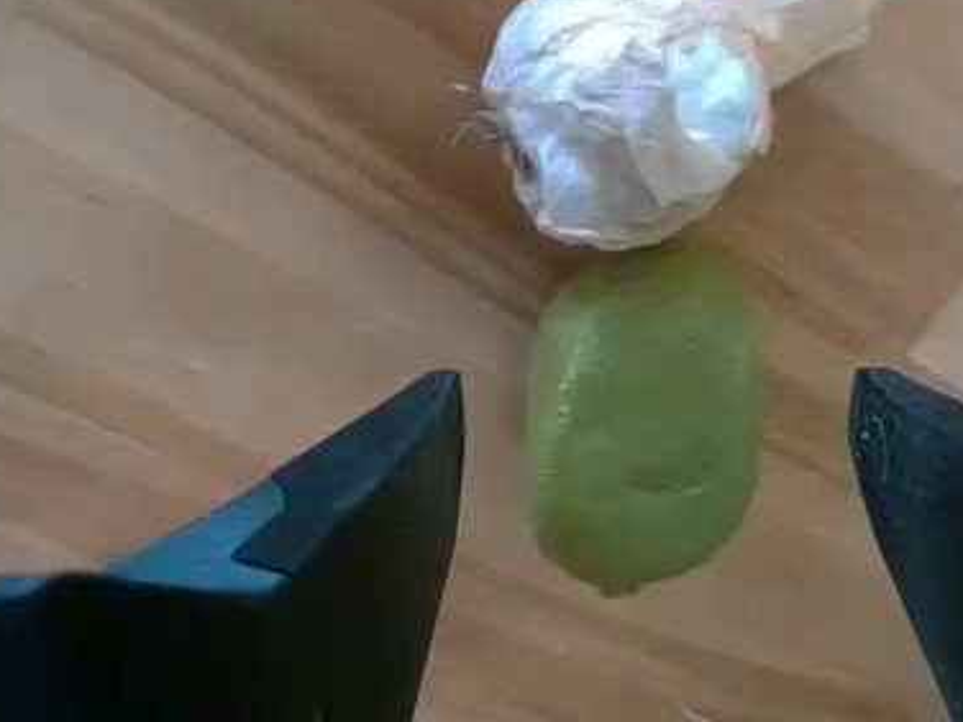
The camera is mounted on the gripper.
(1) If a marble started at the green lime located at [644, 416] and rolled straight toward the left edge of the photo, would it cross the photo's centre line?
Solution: yes
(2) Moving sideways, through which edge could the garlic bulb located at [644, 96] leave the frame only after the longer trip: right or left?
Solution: left
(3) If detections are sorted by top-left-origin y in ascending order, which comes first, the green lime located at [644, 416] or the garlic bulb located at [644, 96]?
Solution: the garlic bulb
